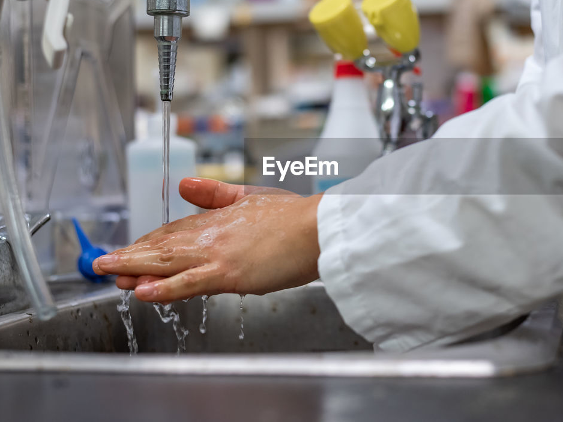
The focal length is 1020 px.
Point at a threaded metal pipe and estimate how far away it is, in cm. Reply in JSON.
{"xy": [167, 68], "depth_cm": 80.4}
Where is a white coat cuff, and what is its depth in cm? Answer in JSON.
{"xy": [338, 265], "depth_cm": 72.3}
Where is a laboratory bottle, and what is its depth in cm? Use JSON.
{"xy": [347, 129], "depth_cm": 110.6}
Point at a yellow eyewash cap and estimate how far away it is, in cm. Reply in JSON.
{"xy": [393, 17], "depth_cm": 100.5}
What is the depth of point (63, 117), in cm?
111.6
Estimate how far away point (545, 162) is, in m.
0.701
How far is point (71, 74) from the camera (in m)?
1.131
